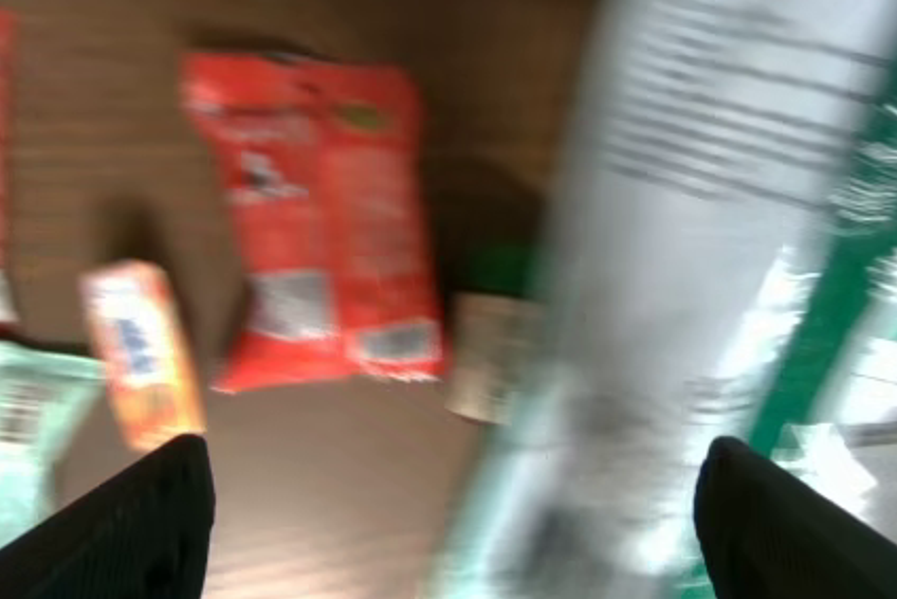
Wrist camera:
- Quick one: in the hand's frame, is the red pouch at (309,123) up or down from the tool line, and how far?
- Move 1.0 in down.
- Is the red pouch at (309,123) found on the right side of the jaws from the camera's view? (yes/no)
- no
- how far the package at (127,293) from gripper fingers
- 8.8 in away.
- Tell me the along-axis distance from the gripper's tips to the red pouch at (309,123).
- Still 9.5 in.
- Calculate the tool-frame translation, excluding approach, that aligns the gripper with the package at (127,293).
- It's 5.1 in left and 2.8 in down in the gripper's frame.
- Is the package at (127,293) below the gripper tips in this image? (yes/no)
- No.
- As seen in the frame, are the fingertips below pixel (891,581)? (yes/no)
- No.
